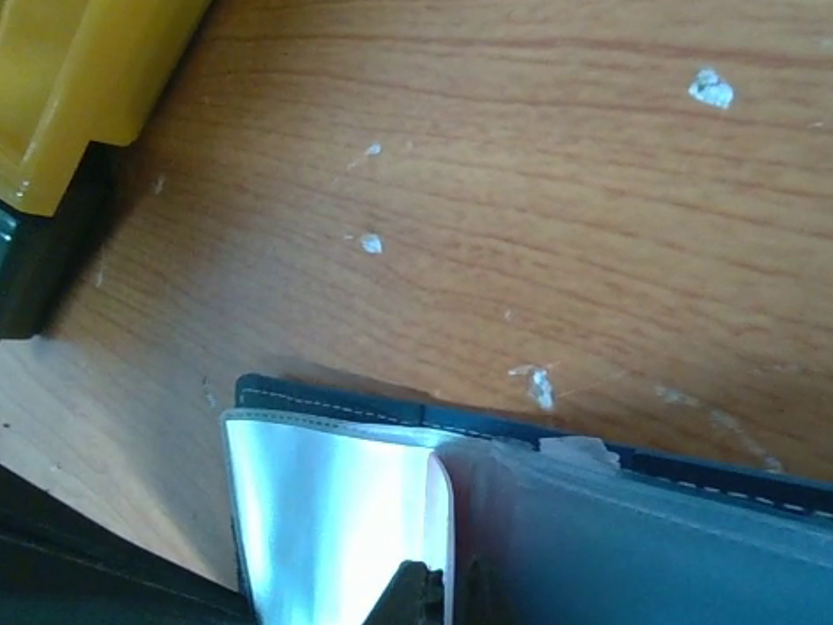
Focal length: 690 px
In the tool frame, the yellow bin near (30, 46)'s up/down displacement from the approach line is 6.3cm up.
The left/right gap between the gripper fingers and the yellow bin measures 9.8cm to the left.
